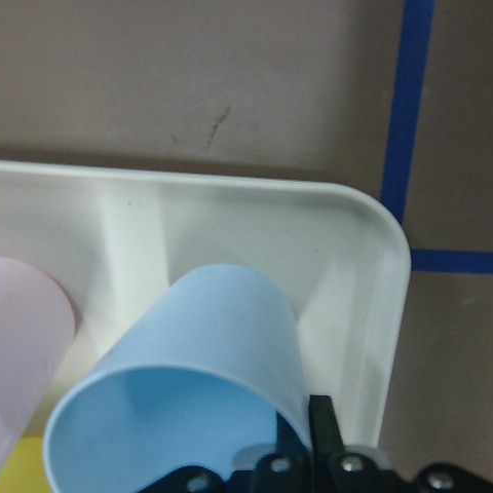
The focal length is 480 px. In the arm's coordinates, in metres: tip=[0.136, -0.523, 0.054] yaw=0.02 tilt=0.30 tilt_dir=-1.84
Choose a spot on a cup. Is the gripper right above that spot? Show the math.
Cup: at (7, 323)
Spot straight below the gripper: (310, 332)
Error right in the image: about -0.109 m
Error up in the image: about 0.025 m
Image right, in the arm's axes = (cos(yaw), sin(yaw)) = (cos(0.02), sin(0.02)) = (1.000, 0.020)
Image up, in the arm's axes = (-sin(yaw), cos(yaw)) = (-0.020, 1.000)
Move = error right * image right + error up * image up = -0.109 * (1.000, 0.020) + 0.025 * (-0.020, 1.000) = (-0.110, 0.023) m
Target = tip + move = (0.136, -0.523) + (-0.110, 0.023) = (0.026, -0.500) m
Distance to move = sqrt((-0.110)^2 + 0.023^2) = 0.112 m
Lined up (within 0.02 m)? 0.112 >= 0.02, so no
